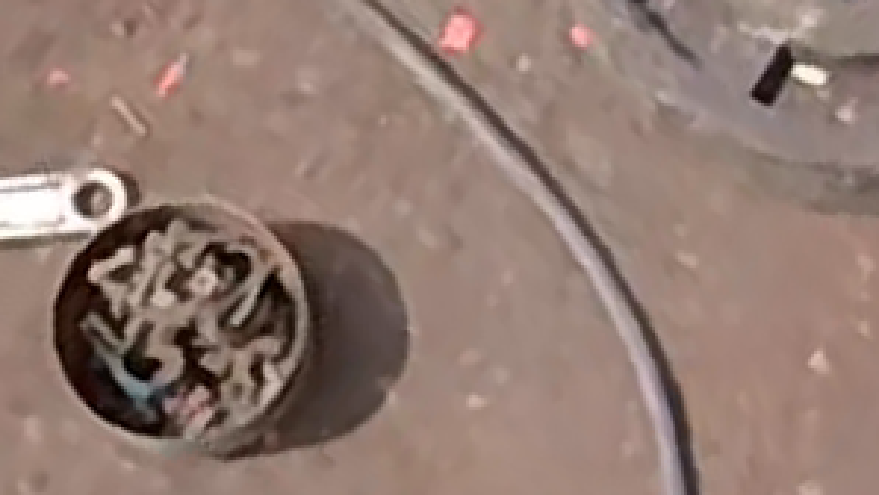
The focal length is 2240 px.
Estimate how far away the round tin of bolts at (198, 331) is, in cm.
94.4
